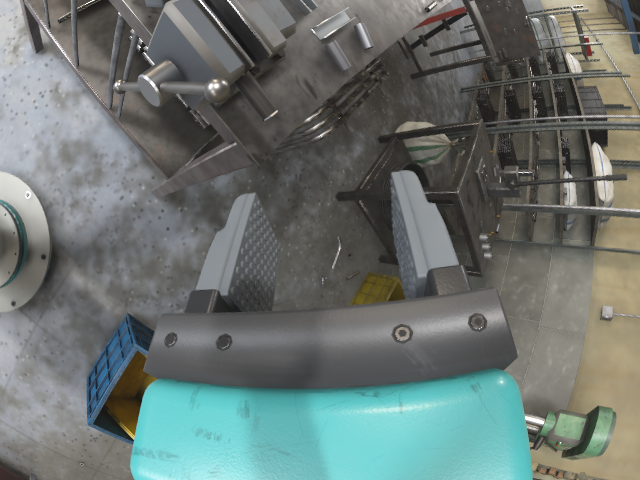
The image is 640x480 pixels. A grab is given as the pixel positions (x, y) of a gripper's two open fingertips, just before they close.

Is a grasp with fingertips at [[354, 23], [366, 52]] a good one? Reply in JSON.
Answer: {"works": true}

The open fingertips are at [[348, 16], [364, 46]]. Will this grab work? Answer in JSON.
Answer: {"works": false, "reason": "finger_hits_object"}

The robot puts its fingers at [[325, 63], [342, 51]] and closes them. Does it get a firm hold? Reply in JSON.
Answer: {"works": true}

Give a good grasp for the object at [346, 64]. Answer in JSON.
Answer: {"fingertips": [[323, 41], [343, 75]]}

